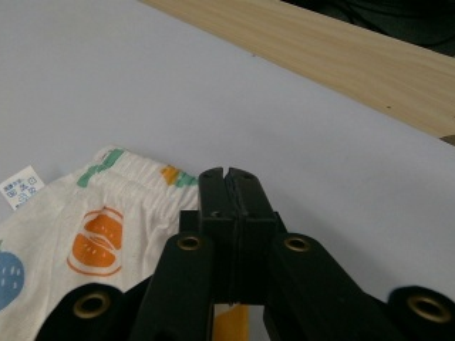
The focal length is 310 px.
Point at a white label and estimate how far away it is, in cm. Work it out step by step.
Pixel: (23, 186)
Endpoints: (6, 198), (36, 175)
Apparent size = sqrt((36 - 6)**2 + (198 - 175)**2) = 38 px
Actual size ~ 2.2 cm
Distance = focal length * actual size / apparent size = 310 * 2.2 / 38 = 17.9 cm
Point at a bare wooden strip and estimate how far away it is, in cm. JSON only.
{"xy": [354, 58], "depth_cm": 23.9}
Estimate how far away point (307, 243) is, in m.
0.07
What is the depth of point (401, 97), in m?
0.21
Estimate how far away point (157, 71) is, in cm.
23.4
